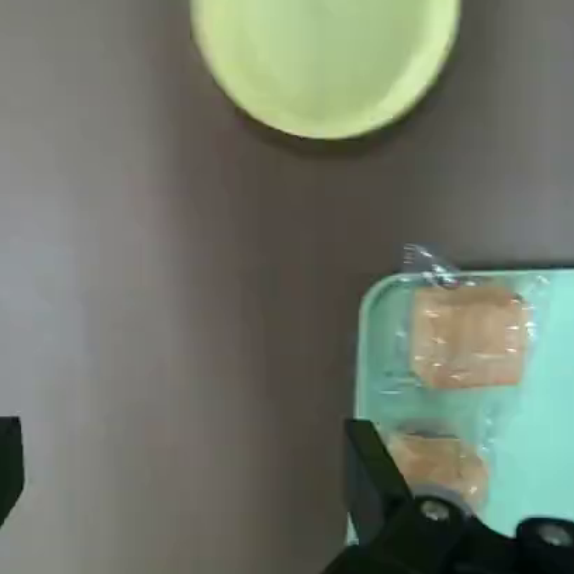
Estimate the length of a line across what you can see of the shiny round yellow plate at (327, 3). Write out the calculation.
Physical span ≈ 18.8 cm
Edge pixels: (193, 21), (457, 21)
Span in pixels = 457 - 193 = 264 px
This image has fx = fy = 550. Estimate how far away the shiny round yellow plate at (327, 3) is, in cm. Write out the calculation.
Distance from the camera = focal length · physical span / span in pixels = 550 · 18.8 / 264 = 39.2 cm
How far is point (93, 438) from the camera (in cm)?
43.7
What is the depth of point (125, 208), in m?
0.405
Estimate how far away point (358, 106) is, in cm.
39.7
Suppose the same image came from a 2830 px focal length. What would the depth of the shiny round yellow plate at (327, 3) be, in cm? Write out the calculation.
Distance from the camera = focal length · physical span / span in pixels = 2830 · 18.8 / 264 = 201.5 cm
